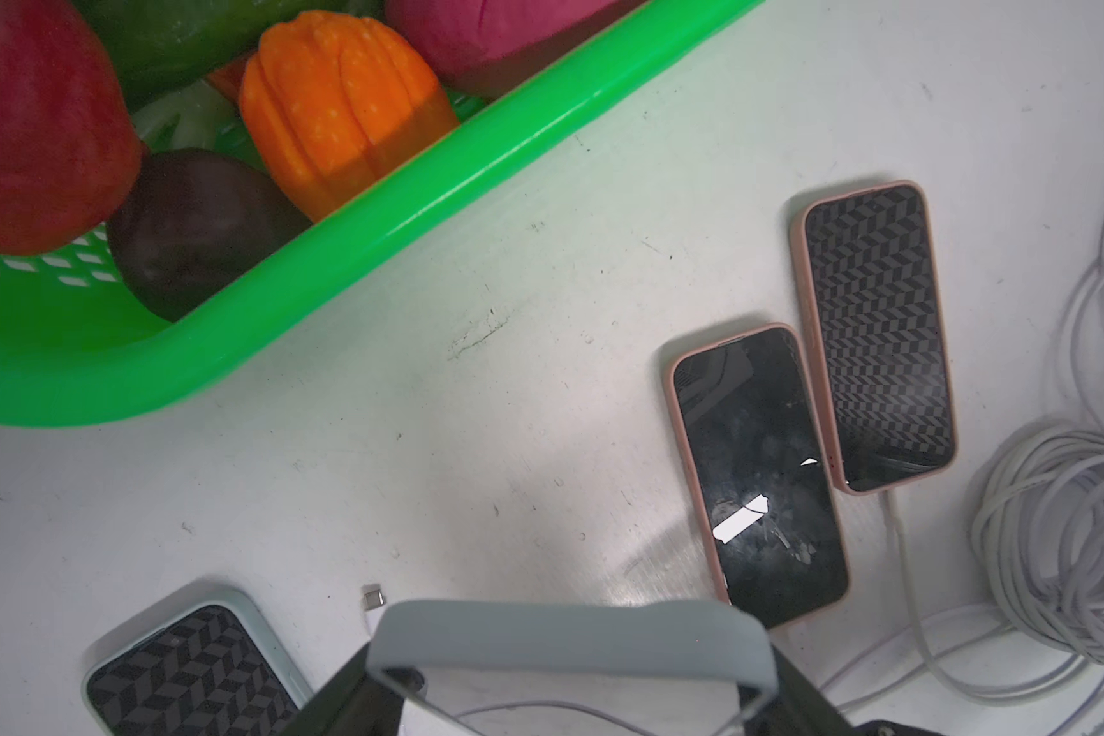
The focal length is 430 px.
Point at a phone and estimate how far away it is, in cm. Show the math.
Pixel: (734, 389)
Opposite edges: (725, 340), (796, 618)
Size in pixels = sqrt((796 - 725)^2 + (618 - 340)^2) = 287 px
True size ≈ 14.7 cm
Distance from the camera = focal length * true size / size in pixels = 430 * 14.7 / 287 = 22.0 cm
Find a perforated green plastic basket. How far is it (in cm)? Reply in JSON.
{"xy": [28, 338], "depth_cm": 11.6}
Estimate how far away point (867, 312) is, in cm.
22.9
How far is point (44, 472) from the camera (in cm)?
19.4
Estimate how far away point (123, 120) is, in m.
0.110
